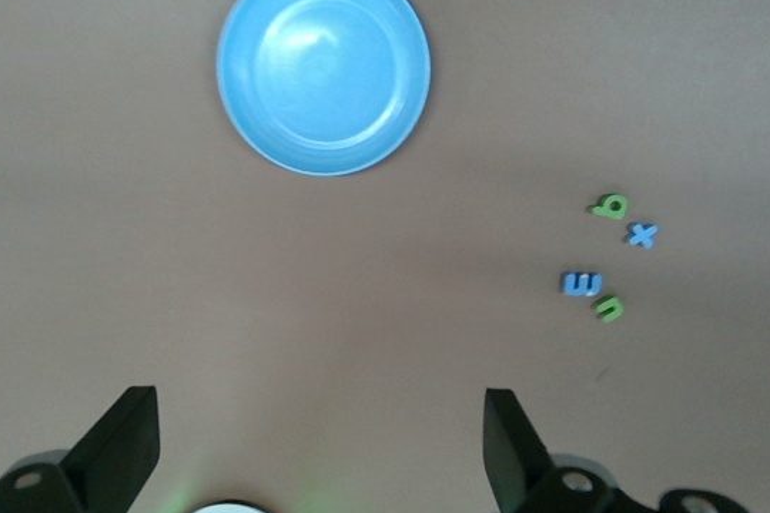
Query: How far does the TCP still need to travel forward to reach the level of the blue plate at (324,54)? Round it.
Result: Around 39 cm
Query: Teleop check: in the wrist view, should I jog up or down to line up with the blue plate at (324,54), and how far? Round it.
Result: Up 18 cm
